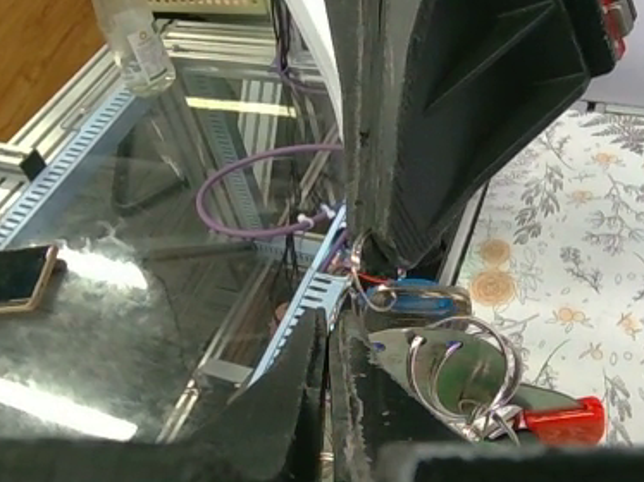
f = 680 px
Pick the farther one: pixel column 69, row 38 or pixel column 496, row 93.
pixel column 69, row 38
Looking at this photo, would you say pixel column 417, row 47 is nearer to the camera than pixel column 334, row 290?
yes
So how far away from us is pixel column 601, row 228 in this picture? Measure in m. No need to be exact.
0.60 meters
